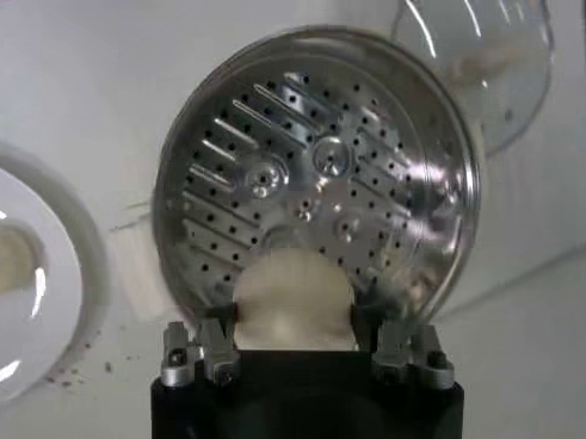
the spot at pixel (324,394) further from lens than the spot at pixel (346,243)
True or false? false
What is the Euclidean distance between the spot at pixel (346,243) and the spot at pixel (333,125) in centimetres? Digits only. 12.3
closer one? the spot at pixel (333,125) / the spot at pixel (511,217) spot at pixel (333,125)
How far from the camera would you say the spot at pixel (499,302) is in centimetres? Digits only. 66.1
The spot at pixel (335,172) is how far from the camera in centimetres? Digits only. 39.9
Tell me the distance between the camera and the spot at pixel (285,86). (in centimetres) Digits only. 36.9
